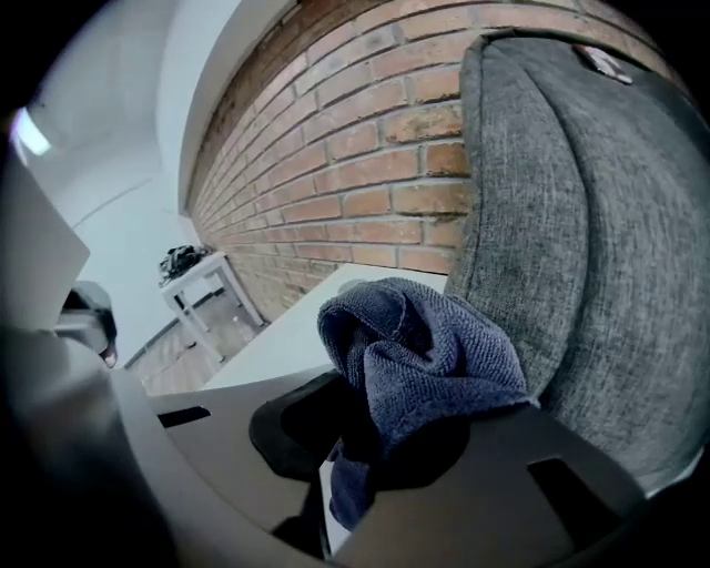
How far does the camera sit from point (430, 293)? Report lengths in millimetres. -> 85 mm
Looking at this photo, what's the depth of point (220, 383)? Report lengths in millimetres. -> 185 mm
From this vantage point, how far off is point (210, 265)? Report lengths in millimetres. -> 1058 mm
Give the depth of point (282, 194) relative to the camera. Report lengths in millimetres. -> 431 mm
